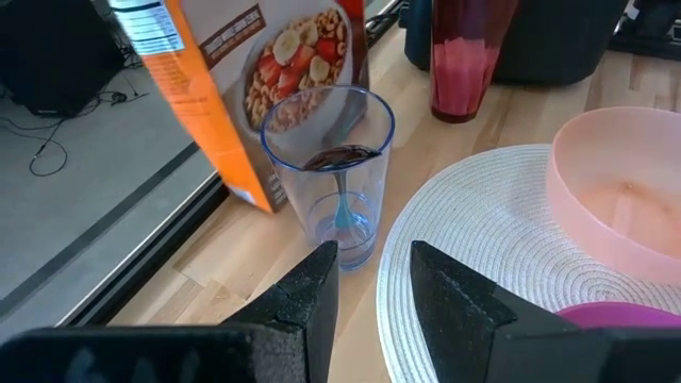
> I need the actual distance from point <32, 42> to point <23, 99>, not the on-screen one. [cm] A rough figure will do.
38 cm.
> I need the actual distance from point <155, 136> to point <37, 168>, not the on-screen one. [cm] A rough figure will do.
59 cm.
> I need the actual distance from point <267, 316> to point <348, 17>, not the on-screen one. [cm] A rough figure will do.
34 cm.
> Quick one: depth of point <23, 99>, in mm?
1946 mm.
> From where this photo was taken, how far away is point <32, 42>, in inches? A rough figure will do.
69 in.
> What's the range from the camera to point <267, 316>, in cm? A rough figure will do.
6 cm.
